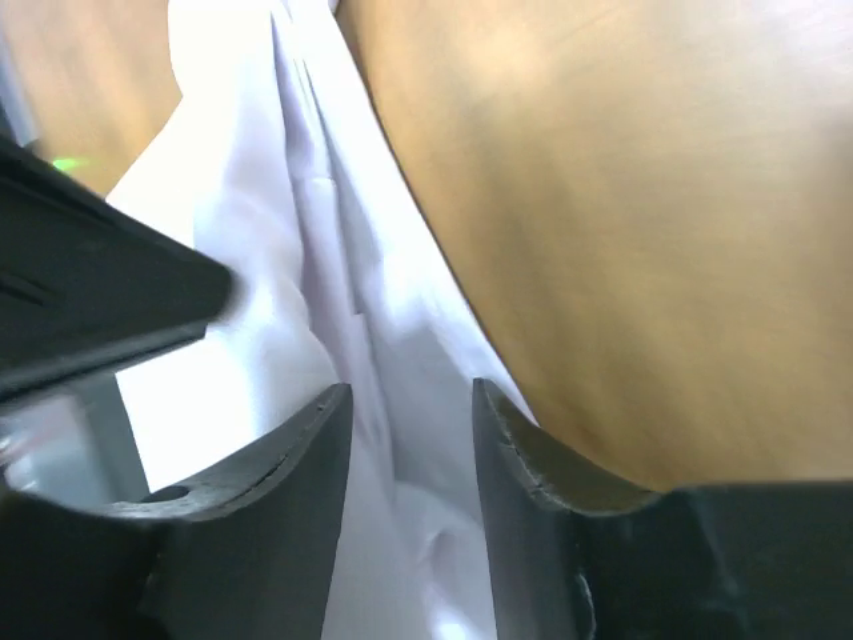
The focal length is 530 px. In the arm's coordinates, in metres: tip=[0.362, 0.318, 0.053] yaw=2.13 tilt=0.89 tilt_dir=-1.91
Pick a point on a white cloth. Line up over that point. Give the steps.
White cloth: pixel (271, 174)
Spot straight below the gripper: (441, 378)
Gap right in the picture: about -0.050 m
Gap up in the picture: about 0.062 m
Picture right, in the arm's axes = (cos(yaw), sin(yaw)) = (cos(2.13), sin(2.13)) = (-0.531, 0.848)
Picture up, in the arm's axes = (-sin(yaw), cos(yaw)) = (-0.848, -0.531)
Move = gap right * picture right + gap up * picture up = -0.050 * (-0.531, 0.848) + 0.062 * (-0.848, -0.531) = (-0.026, -0.075) m
Goal = tip + move = (0.362, 0.318) + (-0.026, -0.075) = (0.336, 0.243) m
Distance to move = sqrt((-0.026)^2 + (-0.075)^2) = 0.079 m
Already lined up (within 0.02 m)? 0.079 >= 0.02, so no
